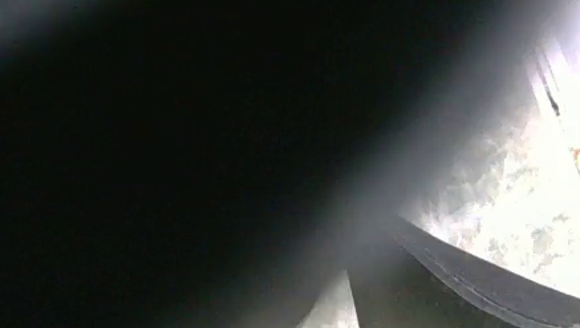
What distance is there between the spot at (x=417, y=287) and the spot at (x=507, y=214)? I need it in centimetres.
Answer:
approx 23.4 cm
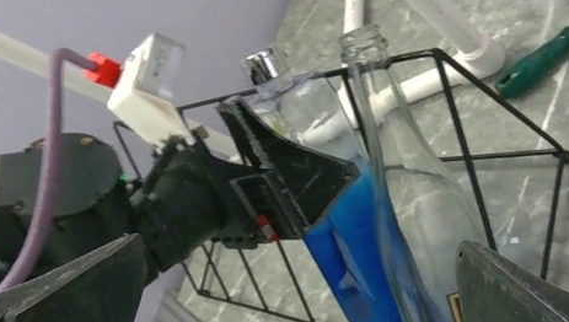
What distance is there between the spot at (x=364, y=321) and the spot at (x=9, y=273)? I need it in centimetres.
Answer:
approx 29.0 cm
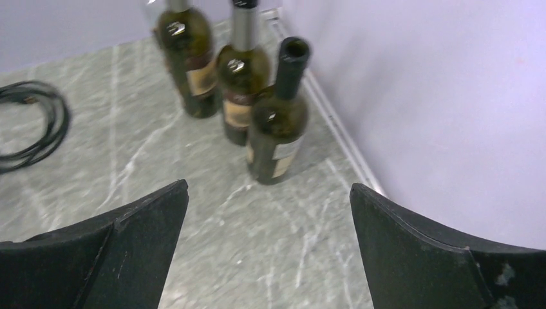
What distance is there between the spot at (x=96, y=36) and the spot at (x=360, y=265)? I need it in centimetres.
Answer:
approx 64.6 cm
